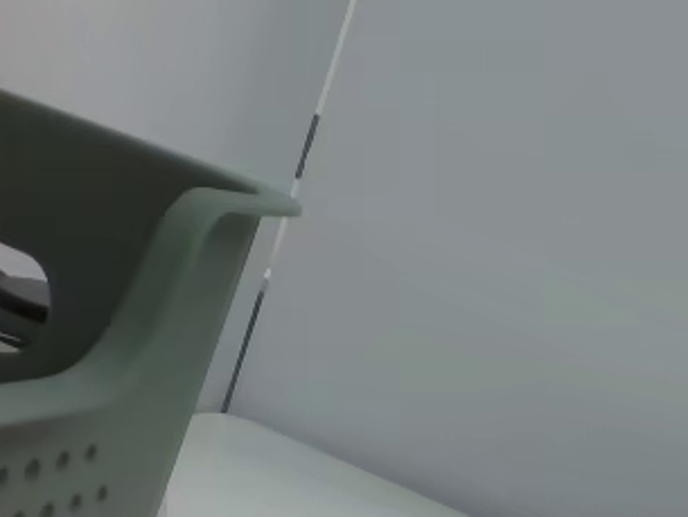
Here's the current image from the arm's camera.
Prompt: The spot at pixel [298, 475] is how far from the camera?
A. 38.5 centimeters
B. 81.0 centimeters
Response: B.

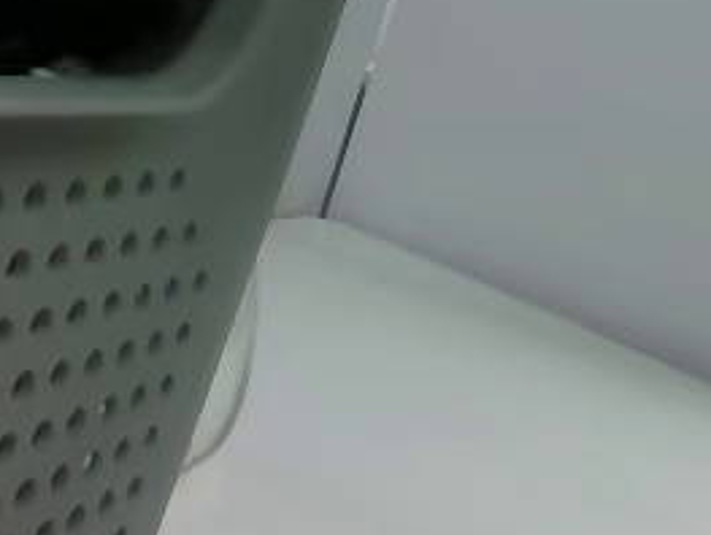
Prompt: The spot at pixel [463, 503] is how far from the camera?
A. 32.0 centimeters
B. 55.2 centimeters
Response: B.

